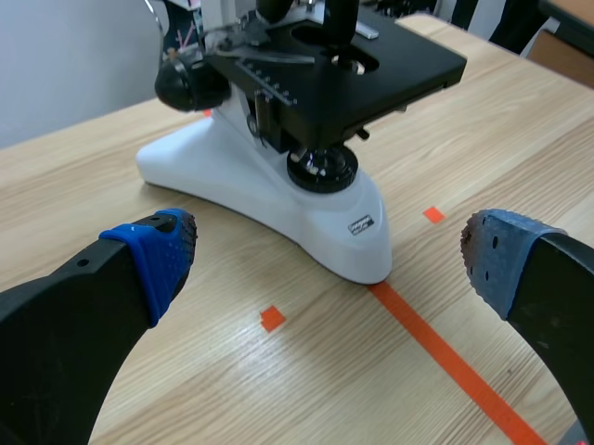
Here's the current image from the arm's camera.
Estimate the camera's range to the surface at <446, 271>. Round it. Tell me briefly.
Looks like 0.36 m.
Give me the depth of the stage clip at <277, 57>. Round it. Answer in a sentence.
I'd estimate 0.24 m.
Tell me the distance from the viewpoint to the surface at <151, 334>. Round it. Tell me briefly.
Looks like 0.31 m.
